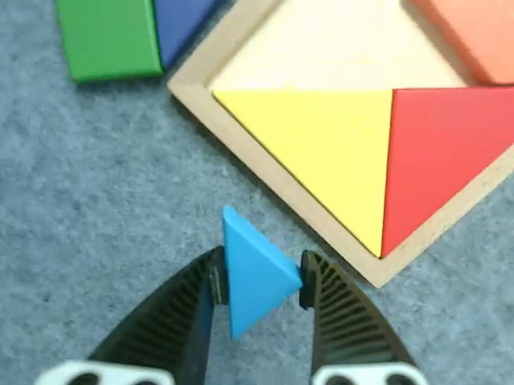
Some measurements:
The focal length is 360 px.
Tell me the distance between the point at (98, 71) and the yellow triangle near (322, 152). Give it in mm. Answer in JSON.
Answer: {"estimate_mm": 90}
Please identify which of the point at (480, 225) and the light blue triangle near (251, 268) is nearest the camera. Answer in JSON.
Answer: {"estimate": "light blue triangle near (251, 268)"}
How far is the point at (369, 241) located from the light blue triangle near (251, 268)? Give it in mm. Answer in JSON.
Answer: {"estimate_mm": 59}
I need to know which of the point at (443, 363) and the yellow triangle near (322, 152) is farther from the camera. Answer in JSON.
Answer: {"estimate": "point at (443, 363)"}
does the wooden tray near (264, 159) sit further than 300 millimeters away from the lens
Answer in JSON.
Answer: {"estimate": false}
